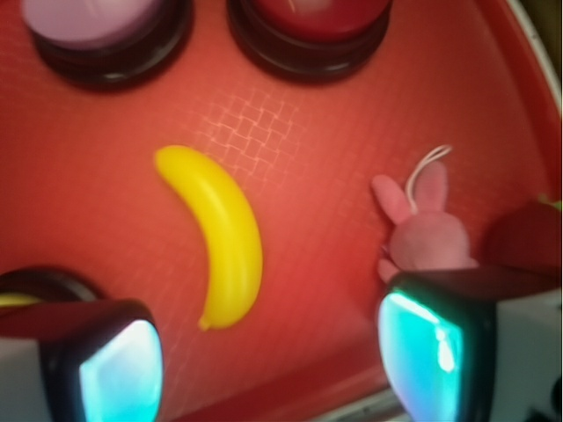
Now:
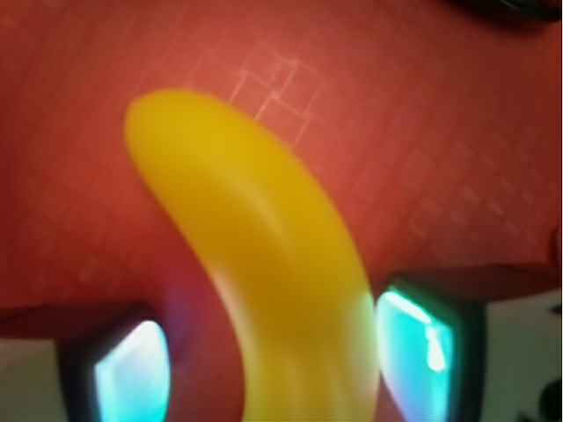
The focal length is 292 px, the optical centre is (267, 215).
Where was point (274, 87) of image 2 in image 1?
[211, 136]
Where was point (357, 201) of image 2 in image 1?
[254, 179]
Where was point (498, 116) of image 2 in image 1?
[321, 130]
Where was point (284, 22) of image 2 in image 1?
[212, 108]
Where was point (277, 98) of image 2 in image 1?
[213, 141]
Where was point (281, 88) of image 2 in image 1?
[214, 136]
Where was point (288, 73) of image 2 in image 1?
[217, 129]
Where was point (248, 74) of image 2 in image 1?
[200, 132]
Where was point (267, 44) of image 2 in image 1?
[206, 118]
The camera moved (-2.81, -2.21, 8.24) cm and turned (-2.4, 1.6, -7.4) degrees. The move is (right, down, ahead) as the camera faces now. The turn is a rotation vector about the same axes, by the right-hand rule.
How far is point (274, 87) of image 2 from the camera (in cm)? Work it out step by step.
In image 1: (211, 136)
Lens distortion: small
Corrected for the turn = (211, 136) rotated by (2.4, -1.6, 7.4) degrees = (213, 115)
Parallax in x = 213 − 274 = -61 px
Pixels from centre = 213 − 267 = -54 px
Depth = (focal length × move right − pixels from centre × move ahead) ÷ parallax = (292 × (-2.81) − (-54) × 8.24) ÷ (-61) = (-820.52 − (-444.96)) ÷ (-61) = -375.56 ÷ (-61) = 6.2 cm
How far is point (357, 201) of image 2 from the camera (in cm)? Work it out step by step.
In image 1: (254, 179)
Lens distortion: small
Corrected for the turn = (254, 179) rotated by (2.4, -1.6, 7.4) degrees = (251, 165)
Parallax in x = 251 − 357 = -106 px
Pixels from centre = 251 − 267 = -16 px
Depth = (focal length × move right − pixels from centre × move ahead) ÷ parallax = (292 × (-2.81) − (-16) × 8.24) ÷ (-106) = (-820.52 − (-131.84)) ÷ (-106) = -688.68 ÷ (-106) = 6.5 cm
